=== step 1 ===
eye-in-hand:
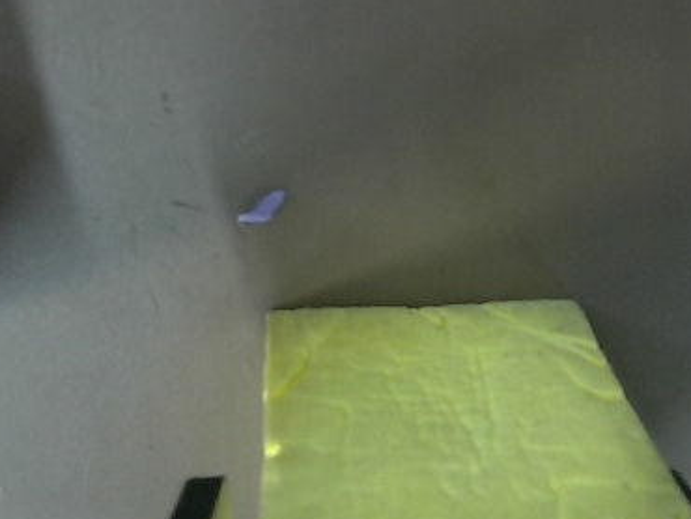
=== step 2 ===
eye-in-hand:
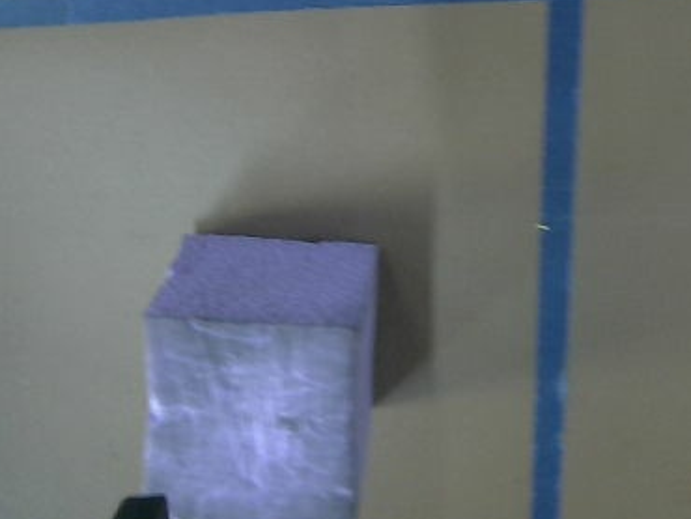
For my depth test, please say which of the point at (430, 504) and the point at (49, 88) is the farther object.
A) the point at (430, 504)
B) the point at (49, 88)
A
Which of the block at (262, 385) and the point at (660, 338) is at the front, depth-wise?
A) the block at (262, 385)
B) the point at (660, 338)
A
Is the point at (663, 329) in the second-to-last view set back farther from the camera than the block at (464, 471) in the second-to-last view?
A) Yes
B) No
A
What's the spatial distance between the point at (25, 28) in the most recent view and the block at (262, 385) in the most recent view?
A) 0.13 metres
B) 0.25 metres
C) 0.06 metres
A
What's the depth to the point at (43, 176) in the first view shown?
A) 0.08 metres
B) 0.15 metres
B
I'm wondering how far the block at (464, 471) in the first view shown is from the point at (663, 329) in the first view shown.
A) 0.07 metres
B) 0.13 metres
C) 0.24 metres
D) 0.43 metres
A
